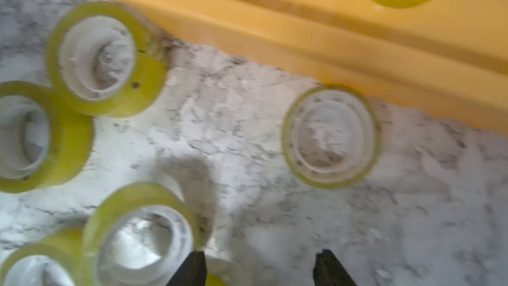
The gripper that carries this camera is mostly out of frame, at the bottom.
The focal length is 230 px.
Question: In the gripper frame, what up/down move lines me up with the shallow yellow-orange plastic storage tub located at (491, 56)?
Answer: 71 millimeters up

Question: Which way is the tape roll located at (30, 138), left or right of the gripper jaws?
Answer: Left

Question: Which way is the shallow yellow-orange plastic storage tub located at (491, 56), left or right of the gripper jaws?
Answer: Right

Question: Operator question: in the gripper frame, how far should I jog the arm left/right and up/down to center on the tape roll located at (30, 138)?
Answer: 125 millimeters left, then 31 millimeters up

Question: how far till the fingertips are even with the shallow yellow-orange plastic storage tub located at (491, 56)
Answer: About 48 millimeters

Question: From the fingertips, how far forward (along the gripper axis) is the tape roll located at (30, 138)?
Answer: About 47 millimeters

